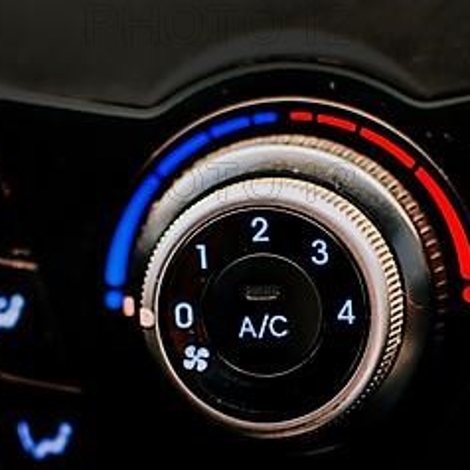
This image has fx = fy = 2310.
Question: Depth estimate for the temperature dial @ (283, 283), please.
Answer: 48.5 centimeters or so.

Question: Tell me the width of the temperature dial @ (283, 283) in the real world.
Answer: About 6.1 centimeters, judging by the image.

